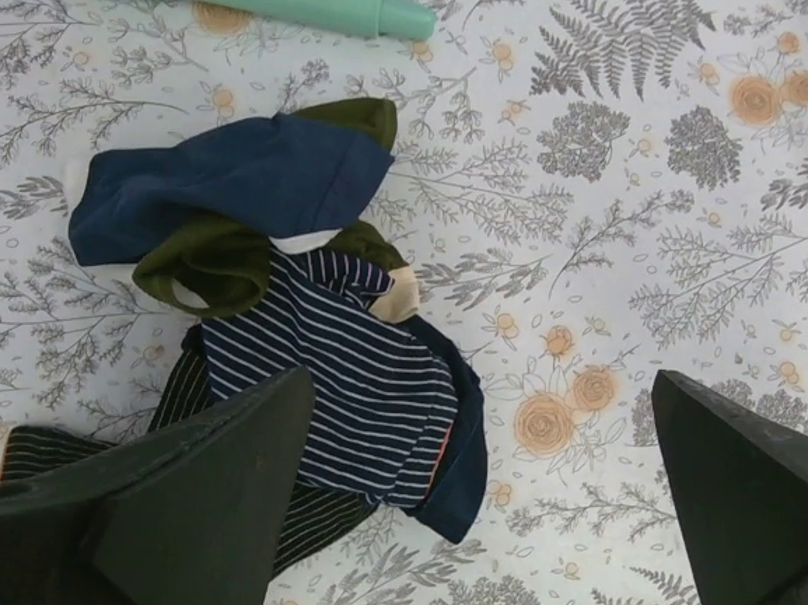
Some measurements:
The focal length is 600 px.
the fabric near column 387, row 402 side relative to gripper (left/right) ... Left.
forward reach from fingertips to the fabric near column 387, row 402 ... 8.1 centimeters.
